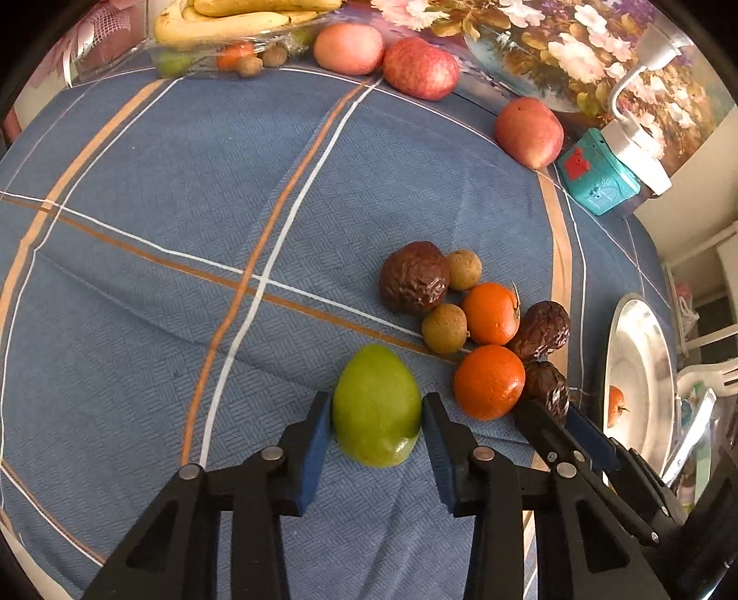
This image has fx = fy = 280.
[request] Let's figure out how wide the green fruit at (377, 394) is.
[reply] 3.5 centimeters
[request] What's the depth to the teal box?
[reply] 20.9 centimeters
